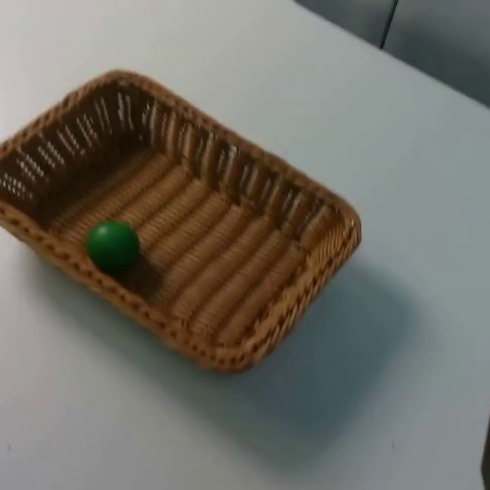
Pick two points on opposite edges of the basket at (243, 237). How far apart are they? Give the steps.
Actual span: about 28.9 cm
Opposite edges: (36, 119), (305, 308)
Span in pixels = sqrt((305 - 36)^2 + (308 - 119)^2) = 329 px
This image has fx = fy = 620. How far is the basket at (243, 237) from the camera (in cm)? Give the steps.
Distance from the camera = focal length * actual span / span in pixels = 620 * 28.9 / 329 = 54.5 cm
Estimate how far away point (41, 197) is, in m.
0.57
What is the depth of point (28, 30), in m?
0.69
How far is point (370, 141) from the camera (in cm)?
68.0
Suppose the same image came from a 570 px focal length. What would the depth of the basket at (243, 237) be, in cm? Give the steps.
Distance from the camera = focal length * actual span / span in pixels = 570 * 28.9 / 329 = 50.1 cm
